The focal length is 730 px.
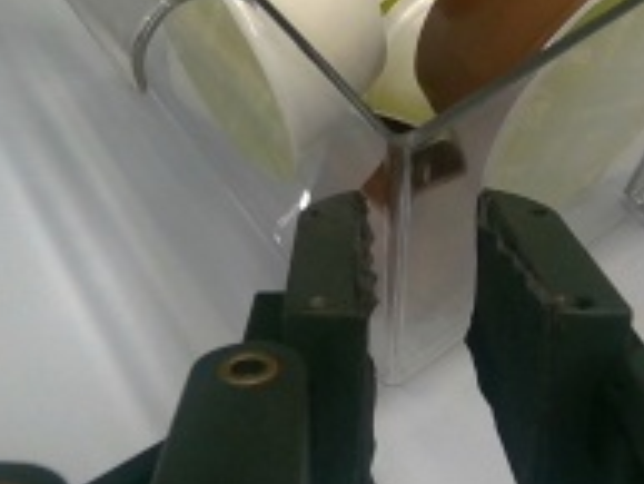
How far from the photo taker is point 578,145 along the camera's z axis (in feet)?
0.352

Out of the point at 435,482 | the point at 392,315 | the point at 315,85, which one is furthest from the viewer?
the point at 435,482

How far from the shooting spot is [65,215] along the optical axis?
0.210 meters

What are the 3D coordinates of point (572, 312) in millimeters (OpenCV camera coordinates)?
(24, 7, 69)

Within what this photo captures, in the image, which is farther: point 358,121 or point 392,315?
point 392,315

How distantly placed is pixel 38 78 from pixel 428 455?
0.561ft

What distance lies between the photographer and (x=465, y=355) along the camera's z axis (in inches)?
7.08

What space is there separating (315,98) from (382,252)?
0.072 ft

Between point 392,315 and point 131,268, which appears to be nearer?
point 392,315

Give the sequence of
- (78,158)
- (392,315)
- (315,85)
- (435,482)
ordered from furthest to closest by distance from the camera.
(78,158) → (435,482) → (392,315) → (315,85)

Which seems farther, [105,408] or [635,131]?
[105,408]

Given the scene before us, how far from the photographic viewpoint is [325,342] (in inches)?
2.81

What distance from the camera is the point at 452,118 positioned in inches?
3.05

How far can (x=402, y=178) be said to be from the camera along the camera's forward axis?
8.2 centimetres

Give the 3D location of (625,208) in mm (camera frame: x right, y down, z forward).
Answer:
(78, -9, 181)

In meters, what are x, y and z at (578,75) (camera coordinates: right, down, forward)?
(0.032, -0.021, 0.087)

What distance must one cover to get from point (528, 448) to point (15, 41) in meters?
0.233

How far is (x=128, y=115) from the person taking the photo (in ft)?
0.749

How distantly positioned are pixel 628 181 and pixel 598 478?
10.7 cm

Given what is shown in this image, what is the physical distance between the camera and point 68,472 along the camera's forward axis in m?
0.173

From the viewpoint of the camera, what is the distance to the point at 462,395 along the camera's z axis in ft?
0.574

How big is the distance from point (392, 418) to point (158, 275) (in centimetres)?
7.3

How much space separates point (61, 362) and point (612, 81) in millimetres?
149
